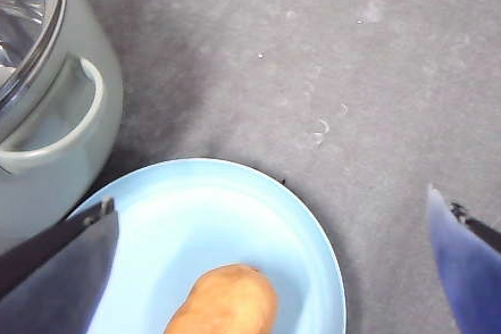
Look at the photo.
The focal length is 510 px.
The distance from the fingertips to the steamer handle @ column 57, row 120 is two hundred five millimetres.
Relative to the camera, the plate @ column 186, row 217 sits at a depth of three hundred sixty-seven millimetres.
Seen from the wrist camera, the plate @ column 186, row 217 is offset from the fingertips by sixty-three millimetres left.
